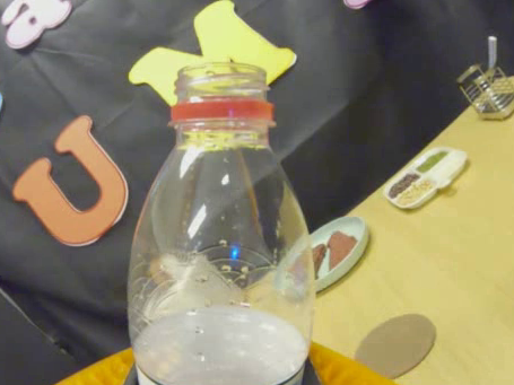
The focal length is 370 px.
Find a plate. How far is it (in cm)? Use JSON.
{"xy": [347, 227], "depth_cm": 65.3}
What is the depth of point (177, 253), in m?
0.095
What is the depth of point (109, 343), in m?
0.958
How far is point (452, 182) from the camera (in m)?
0.574
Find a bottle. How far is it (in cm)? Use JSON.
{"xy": [221, 267], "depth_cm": 9.5}
